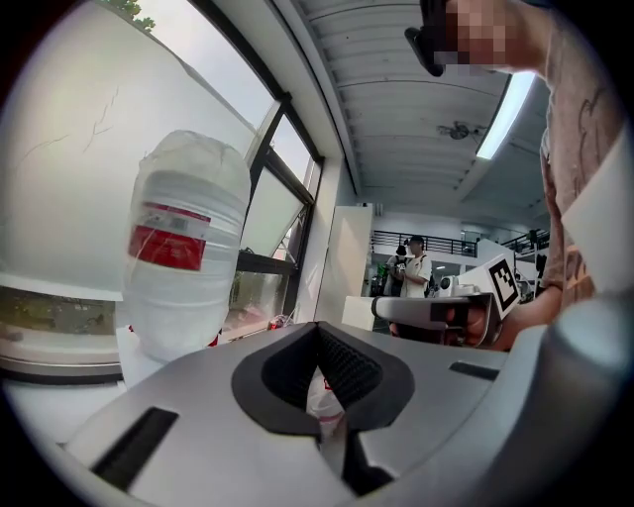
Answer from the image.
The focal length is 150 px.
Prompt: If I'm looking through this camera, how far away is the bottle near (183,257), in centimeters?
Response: 19.9 centimeters from the camera.

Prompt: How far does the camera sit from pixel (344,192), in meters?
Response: Roughly 2.038 meters from the viewpoint.

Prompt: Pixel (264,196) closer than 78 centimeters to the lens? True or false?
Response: False

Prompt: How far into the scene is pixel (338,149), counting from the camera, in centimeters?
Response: I'd estimate 170.5 centimeters.

